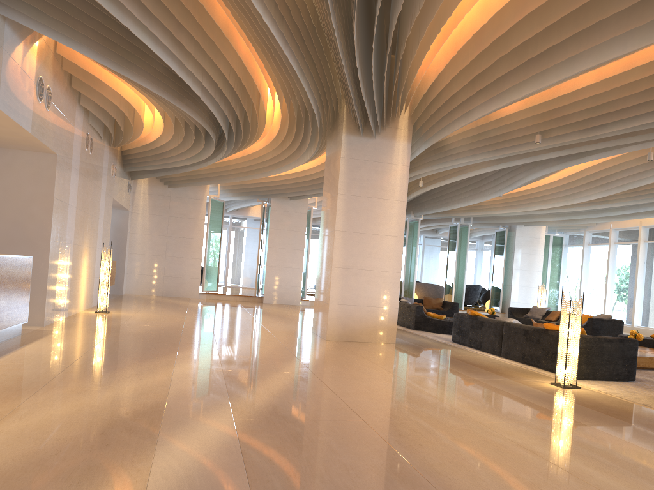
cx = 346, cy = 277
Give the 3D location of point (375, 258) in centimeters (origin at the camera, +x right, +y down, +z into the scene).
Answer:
(51, -33, 980)

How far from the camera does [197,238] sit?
731 inches

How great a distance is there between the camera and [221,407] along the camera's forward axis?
177 inches

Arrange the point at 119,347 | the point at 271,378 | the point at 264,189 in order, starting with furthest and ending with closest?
the point at 264,189 → the point at 119,347 → the point at 271,378

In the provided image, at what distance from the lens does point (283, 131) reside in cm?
1169

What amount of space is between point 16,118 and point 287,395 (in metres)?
4.64

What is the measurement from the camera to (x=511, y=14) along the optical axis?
589 centimetres

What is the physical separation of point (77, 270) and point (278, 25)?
6877 mm

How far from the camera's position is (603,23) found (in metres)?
5.51

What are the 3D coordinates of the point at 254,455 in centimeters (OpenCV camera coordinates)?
(-55, 107, 339)

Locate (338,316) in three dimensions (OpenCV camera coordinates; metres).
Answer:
(-0.14, 0.67, 9.66)

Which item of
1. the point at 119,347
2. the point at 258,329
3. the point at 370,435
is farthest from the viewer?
the point at 258,329

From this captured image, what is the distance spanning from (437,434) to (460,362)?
13.6 ft

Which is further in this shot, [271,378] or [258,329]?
[258,329]

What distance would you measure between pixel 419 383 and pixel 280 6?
415 cm

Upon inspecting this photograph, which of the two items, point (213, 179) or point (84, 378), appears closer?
point (84, 378)

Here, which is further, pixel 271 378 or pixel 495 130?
pixel 495 130

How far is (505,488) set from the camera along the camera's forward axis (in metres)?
3.17

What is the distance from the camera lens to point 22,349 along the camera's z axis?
6.41 metres

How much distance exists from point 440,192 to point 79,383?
14.1 m

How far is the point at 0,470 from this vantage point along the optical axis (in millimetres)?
2853

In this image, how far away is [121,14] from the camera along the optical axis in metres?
5.73

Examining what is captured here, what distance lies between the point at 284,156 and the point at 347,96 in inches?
187
